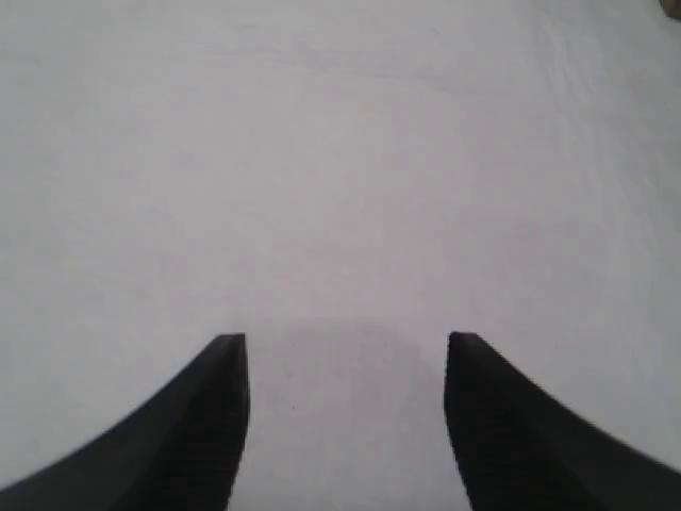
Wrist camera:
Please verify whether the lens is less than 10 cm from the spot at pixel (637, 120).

No.

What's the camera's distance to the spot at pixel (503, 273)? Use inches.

9.1 in.

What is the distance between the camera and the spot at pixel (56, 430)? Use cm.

17.0 cm.

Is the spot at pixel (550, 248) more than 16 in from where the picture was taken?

No.

